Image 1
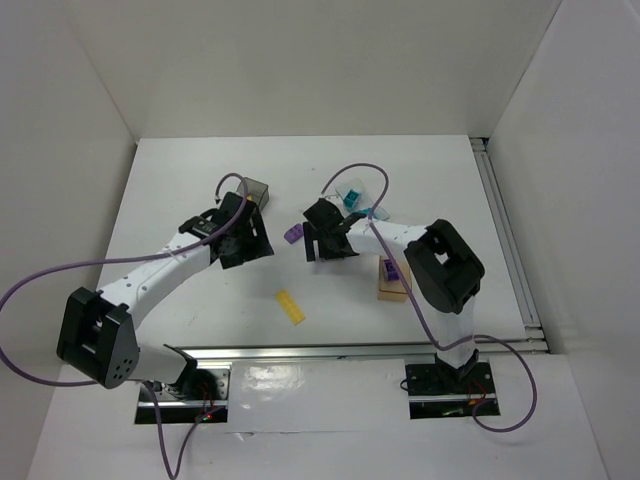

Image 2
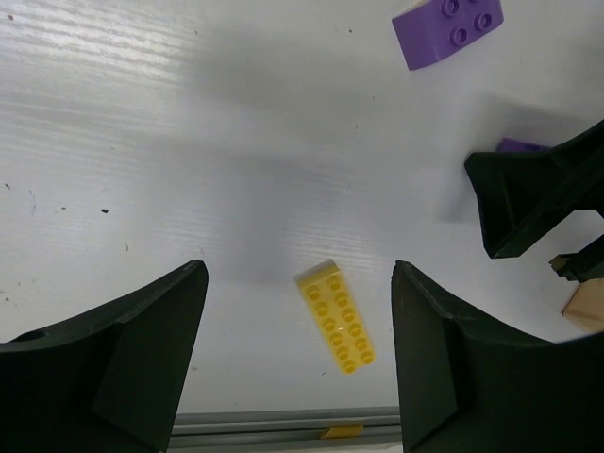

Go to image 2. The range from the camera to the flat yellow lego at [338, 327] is 28 centimetres.
